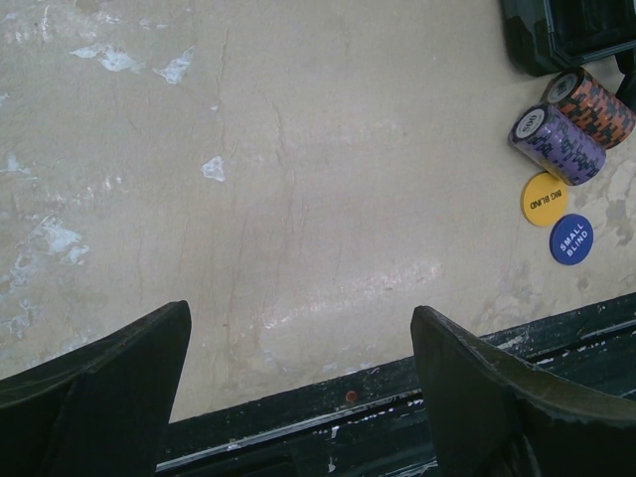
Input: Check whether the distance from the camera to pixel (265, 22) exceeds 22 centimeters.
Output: yes
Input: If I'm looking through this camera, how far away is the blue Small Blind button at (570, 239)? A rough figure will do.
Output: approx. 39 centimeters
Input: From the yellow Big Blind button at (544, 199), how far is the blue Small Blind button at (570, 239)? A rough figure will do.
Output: approx. 5 centimeters
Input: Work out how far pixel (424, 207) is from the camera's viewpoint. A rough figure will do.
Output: approx. 35 centimeters
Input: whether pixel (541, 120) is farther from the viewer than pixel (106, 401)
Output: yes
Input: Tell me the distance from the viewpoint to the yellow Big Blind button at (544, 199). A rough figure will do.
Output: approx. 38 centimeters
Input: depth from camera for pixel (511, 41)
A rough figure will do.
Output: approx. 34 centimeters
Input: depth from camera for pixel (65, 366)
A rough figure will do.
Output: approx. 9 centimeters
